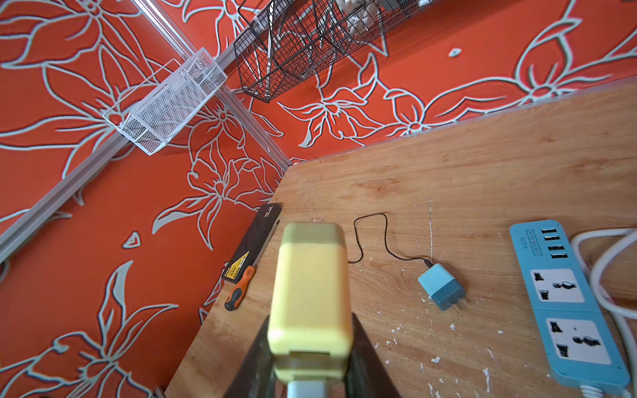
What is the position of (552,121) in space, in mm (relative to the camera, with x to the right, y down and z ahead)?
(407, -126, 413)

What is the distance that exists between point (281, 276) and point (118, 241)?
2.211 feet

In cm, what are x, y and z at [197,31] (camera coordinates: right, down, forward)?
(-34.3, -44.2, 63.4)

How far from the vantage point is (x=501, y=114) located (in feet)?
1.586

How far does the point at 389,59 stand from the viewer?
51.9 centimetres

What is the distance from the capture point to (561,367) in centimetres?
22.7

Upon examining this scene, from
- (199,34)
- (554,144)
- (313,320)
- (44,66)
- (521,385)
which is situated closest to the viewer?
(313,320)

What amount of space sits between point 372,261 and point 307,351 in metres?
0.398

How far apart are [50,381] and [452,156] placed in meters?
0.927

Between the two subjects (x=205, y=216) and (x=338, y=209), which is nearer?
(x=338, y=209)

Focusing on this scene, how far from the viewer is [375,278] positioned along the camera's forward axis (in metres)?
0.425

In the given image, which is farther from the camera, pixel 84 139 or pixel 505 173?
pixel 84 139

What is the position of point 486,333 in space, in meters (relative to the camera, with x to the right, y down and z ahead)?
(0.206, 0.155, 0.295)

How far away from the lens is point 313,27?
0.511m

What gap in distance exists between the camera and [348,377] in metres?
0.074

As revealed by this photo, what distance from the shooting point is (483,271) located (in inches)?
13.24

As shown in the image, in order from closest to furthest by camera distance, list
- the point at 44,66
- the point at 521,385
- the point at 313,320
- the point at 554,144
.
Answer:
the point at 313,320 → the point at 521,385 → the point at 554,144 → the point at 44,66

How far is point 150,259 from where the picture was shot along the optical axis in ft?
1.959

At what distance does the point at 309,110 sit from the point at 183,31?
0.420 meters

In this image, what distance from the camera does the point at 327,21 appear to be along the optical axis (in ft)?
1.554

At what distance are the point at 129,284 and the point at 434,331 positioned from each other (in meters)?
0.673

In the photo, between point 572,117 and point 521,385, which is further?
point 572,117

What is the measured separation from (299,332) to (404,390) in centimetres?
32.6
